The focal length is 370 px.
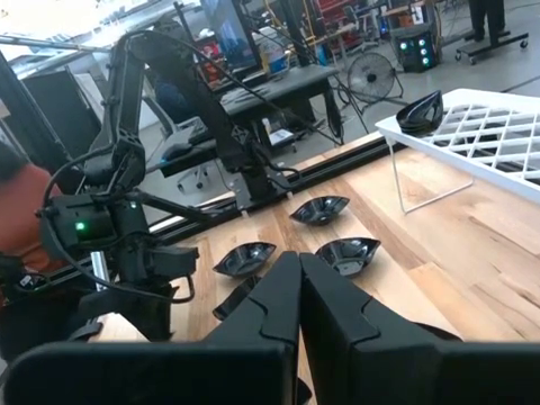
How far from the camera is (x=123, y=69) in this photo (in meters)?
0.516

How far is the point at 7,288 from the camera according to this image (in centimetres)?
79.9

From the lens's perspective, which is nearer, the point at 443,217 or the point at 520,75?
the point at 443,217

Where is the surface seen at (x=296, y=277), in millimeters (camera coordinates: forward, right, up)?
(86, 6, -18)

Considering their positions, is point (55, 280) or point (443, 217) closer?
point (443, 217)

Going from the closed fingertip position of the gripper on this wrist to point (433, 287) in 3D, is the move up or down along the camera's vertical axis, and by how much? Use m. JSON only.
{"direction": "down", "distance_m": 0.079}

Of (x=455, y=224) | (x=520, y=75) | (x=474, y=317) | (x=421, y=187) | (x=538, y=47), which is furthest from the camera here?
(x=538, y=47)

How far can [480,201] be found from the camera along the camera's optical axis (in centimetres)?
53.6

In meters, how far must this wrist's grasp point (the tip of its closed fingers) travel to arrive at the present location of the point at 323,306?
0.033

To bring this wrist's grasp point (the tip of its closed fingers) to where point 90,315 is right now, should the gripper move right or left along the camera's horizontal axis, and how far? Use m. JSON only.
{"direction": "left", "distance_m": 0.217}

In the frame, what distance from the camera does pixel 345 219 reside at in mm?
628

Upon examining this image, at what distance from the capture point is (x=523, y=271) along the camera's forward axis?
15.66 inches

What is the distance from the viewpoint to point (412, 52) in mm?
3846

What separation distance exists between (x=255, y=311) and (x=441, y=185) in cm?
62.1

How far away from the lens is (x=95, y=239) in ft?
1.481

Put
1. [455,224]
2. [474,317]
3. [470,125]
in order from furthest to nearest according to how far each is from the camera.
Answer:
[455,224] > [470,125] > [474,317]

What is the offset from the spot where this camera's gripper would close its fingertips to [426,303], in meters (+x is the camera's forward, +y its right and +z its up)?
(0.296, 0.165, -0.093)

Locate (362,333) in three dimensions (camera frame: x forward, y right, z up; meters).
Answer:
(0.061, 0.015, -0.022)

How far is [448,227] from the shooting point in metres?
0.510

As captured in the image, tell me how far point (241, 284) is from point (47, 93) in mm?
3612

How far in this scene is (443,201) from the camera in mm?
569

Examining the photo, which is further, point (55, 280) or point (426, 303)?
point (55, 280)

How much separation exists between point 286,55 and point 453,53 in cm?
299.2

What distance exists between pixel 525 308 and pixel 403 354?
400 millimetres

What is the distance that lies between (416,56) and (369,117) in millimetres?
1145

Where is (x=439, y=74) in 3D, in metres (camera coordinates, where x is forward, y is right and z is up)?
(3.779, 1.750, 1.320)

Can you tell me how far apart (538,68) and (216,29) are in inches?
113.00
